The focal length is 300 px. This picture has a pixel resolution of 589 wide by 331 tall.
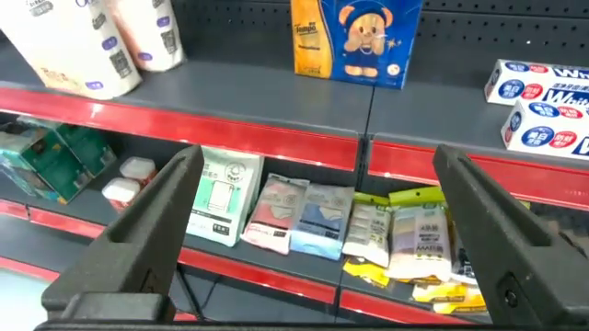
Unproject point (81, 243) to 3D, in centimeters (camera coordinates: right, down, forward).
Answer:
(-77.6, 29.3, 113.2)

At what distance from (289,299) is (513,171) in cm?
83.2

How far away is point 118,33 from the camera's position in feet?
1.325

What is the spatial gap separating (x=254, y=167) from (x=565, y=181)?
0.557 meters

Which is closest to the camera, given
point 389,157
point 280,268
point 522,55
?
point 389,157

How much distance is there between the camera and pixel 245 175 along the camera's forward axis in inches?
28.31

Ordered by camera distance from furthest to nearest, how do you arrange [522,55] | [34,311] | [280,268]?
[34,311], [280,268], [522,55]

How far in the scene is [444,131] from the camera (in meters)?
0.340

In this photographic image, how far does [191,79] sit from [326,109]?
216 mm

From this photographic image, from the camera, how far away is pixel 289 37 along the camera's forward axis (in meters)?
0.558

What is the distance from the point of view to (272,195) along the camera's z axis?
2.509 feet

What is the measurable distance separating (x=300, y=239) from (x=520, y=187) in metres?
0.445

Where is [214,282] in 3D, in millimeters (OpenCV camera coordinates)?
(-252, 394, 1012)

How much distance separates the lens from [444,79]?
0.432 meters

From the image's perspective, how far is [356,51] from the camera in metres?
0.397

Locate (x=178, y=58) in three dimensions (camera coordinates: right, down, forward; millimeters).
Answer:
(-180, -170, 487)

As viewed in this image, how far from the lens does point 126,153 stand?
0.966 m

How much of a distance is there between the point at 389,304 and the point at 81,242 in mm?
1112

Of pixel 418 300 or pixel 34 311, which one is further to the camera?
pixel 34 311

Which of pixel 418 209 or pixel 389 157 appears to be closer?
pixel 389 157

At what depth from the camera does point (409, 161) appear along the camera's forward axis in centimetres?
33.5

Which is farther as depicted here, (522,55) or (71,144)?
(71,144)

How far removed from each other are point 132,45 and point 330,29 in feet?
0.963
